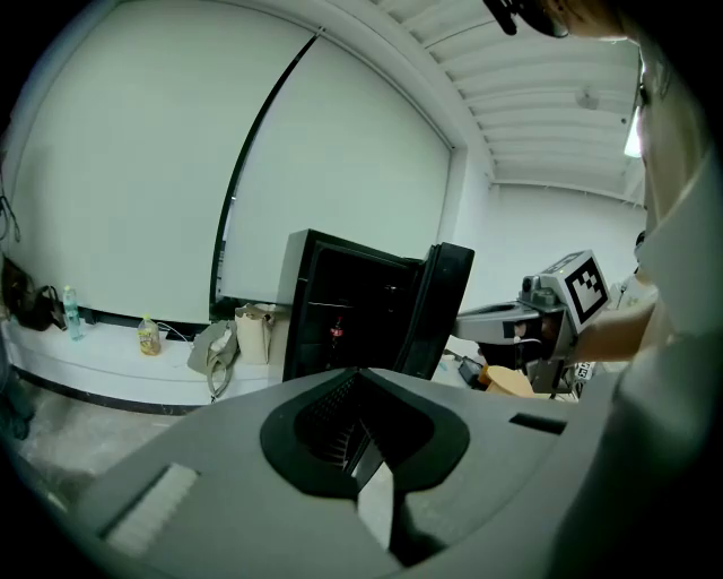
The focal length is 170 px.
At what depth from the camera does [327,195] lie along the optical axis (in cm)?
94.6

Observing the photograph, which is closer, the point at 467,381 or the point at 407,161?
the point at 407,161

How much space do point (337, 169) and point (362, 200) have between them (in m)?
0.262

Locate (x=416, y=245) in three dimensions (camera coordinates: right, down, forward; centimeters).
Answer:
(54.2, -36.7, 151.1)

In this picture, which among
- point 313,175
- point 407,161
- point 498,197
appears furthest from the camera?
point 498,197

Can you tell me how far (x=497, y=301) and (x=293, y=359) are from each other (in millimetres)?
2465

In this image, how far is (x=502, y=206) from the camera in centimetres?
183.9

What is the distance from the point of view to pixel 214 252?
26.53 inches

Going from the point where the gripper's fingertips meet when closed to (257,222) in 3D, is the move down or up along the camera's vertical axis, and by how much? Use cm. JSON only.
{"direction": "up", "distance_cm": 38.3}

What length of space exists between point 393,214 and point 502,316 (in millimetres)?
1266

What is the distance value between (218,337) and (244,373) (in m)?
0.215

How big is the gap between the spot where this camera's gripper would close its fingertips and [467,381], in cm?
218.9

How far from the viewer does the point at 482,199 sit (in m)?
1.819

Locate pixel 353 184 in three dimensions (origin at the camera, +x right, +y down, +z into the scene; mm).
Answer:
(-29, -654, 1016)

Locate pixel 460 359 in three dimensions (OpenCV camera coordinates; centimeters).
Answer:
(143.0, 102.3, 206.6)

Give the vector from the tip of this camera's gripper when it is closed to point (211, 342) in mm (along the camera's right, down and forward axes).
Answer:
(-666, 202, 505)

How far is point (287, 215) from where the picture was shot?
0.862 metres

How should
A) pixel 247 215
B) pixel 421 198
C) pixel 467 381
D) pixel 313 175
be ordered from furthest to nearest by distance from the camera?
pixel 467 381
pixel 421 198
pixel 313 175
pixel 247 215

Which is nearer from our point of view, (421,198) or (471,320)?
(471,320)

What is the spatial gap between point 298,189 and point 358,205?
15.92 inches

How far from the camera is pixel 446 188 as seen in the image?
1561 mm

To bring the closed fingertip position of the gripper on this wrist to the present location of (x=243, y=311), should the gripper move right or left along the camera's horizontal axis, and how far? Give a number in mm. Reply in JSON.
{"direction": "left", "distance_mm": 566}

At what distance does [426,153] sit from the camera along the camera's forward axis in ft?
4.243

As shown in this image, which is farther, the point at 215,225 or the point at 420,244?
the point at 420,244

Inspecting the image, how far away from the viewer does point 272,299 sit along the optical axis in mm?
937

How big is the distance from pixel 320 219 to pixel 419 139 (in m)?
1.227

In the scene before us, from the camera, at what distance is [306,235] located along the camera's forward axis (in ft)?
1.079
